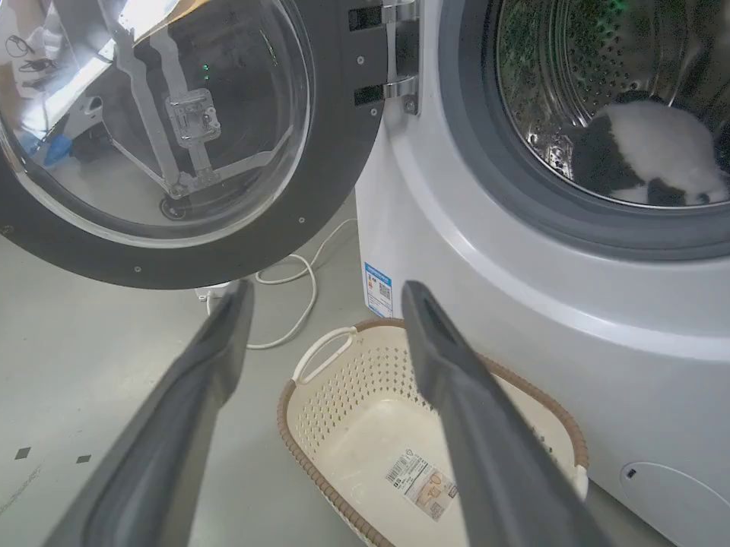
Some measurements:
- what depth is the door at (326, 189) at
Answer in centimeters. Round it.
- 45 cm
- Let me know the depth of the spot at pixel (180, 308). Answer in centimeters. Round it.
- 82 cm
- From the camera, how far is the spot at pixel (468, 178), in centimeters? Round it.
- 44 cm
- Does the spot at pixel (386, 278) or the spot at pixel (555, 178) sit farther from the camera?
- the spot at pixel (386, 278)
